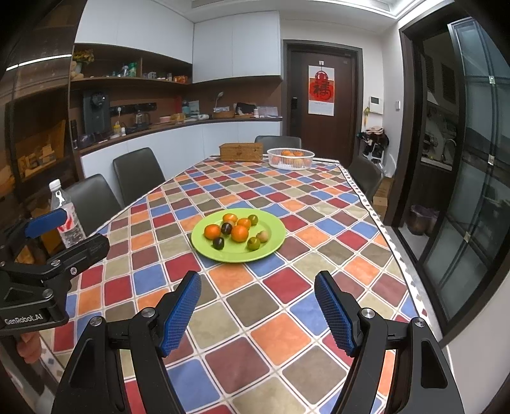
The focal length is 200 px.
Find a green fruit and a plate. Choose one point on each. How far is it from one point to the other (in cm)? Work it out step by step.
Green fruit: pixel (254, 243), depth ≈ 40.5 cm
Plate: pixel (234, 252), depth ≈ 41.1 cm
Gap across the image ≈ 4.6 cm
Depth gap = 41.1 − 40.5 = 0.6 cm
Straight-line distance = √(gap across the image² + depth gap²) = √(4.6² + 0.6²) = 4.6 cm
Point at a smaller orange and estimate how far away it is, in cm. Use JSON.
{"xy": [239, 233], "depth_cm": 43.0}
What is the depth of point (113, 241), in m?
0.442
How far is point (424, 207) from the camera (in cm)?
165.9
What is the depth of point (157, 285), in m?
0.327
